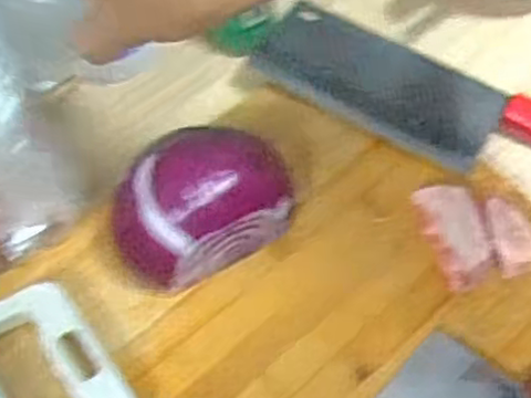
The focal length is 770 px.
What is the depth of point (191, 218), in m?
0.41
